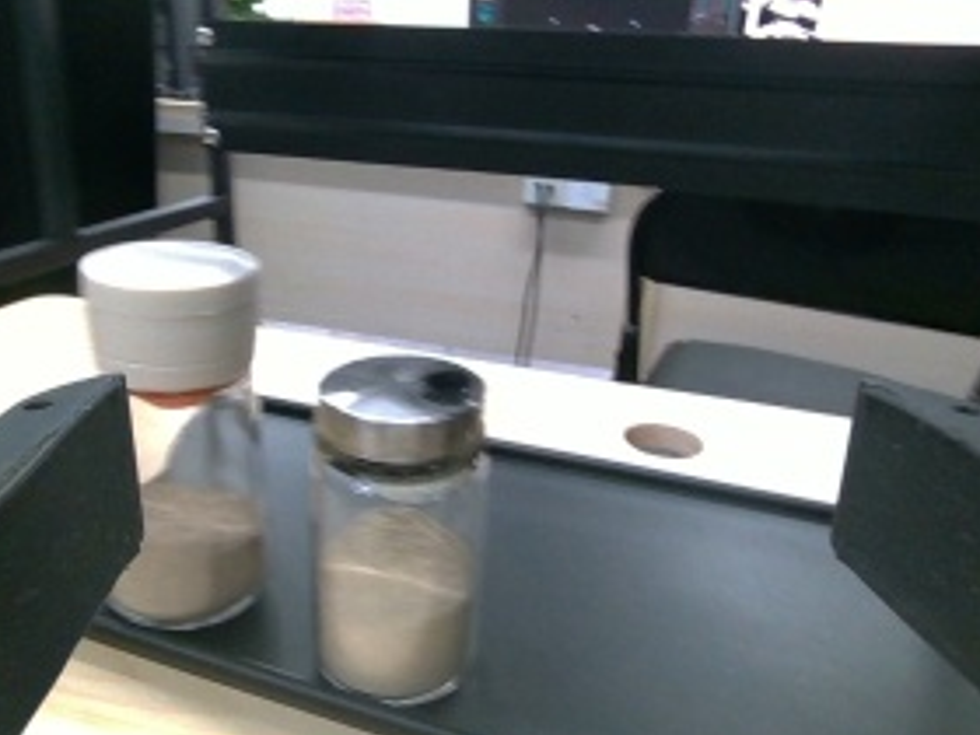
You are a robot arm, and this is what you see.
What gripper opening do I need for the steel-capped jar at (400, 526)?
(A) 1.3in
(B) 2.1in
(B)

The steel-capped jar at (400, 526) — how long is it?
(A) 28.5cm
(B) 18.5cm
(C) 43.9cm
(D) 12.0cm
(D)

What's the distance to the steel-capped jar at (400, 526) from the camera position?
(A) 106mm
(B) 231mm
(B)

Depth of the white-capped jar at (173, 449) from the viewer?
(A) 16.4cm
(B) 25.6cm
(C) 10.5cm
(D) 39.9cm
(B)

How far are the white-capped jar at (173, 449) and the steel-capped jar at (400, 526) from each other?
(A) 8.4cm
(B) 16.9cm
(A)

